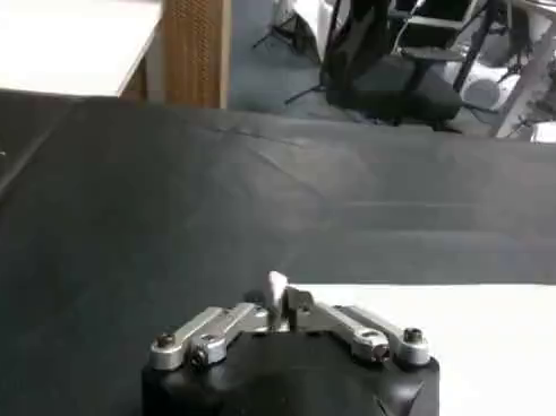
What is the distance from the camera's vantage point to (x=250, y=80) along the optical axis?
257.3 centimetres

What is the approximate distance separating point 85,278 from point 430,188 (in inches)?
11.60

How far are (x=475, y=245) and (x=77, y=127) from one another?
36.3cm

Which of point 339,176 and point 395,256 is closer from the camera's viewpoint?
point 395,256

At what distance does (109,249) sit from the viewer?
0.793ft

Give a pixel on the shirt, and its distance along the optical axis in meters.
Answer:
(512, 340), 0.226 meters

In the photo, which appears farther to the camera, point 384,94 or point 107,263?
point 384,94

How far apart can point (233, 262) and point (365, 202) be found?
13.1 centimetres

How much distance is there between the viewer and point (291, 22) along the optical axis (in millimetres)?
3271

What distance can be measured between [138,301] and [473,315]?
0.205 meters

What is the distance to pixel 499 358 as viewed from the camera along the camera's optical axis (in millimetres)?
215

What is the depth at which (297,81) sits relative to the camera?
265.2cm

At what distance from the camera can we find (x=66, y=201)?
10.54 inches

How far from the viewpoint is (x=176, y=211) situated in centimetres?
27.8

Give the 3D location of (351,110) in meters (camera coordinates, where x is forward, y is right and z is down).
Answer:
(1.489, 0.288, -0.387)

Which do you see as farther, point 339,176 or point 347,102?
point 347,102

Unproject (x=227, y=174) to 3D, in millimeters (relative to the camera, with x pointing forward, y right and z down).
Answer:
(321, -44, -29)

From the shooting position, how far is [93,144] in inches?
12.88
